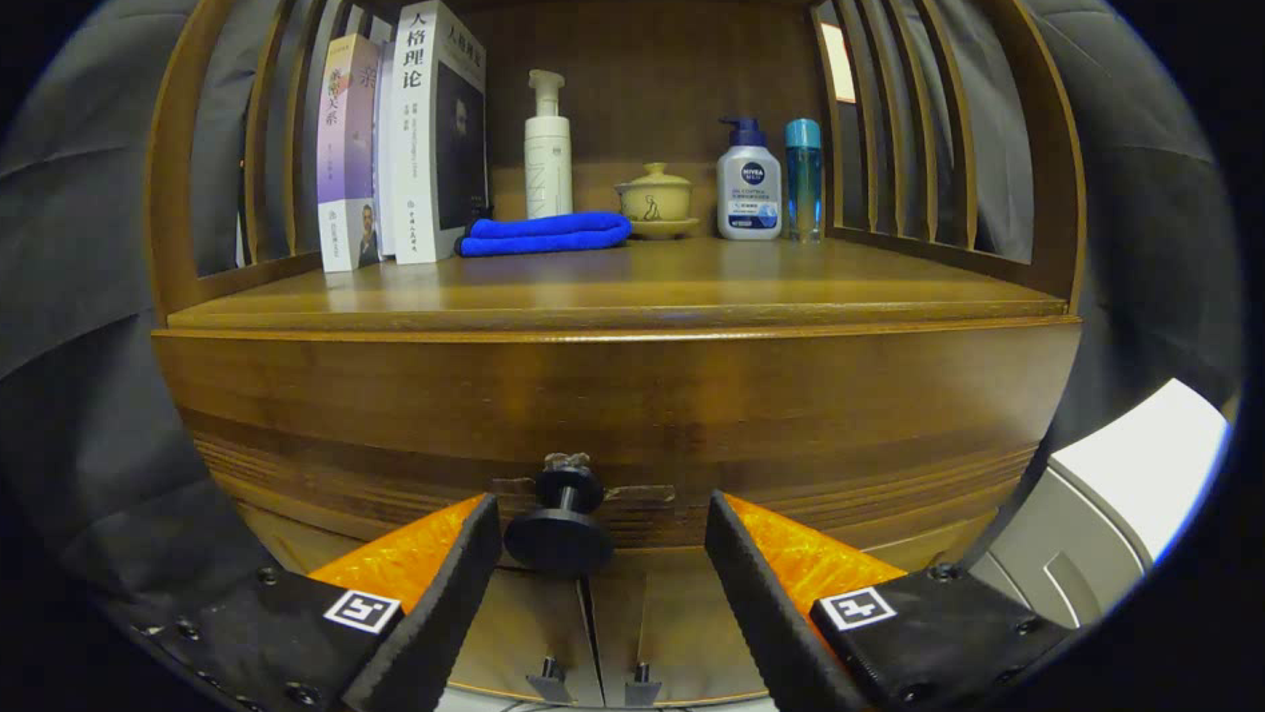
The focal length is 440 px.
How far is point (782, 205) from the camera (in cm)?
39.8
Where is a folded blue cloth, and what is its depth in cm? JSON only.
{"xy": [547, 233], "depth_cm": 33.9}
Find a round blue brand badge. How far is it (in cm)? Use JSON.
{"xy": [752, 171], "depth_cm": 38.2}
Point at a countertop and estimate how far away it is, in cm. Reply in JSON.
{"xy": [680, 293], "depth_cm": 18.1}
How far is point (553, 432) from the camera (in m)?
0.165
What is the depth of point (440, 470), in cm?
17.7
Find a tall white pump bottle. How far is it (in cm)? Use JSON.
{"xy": [547, 152], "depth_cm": 37.5}
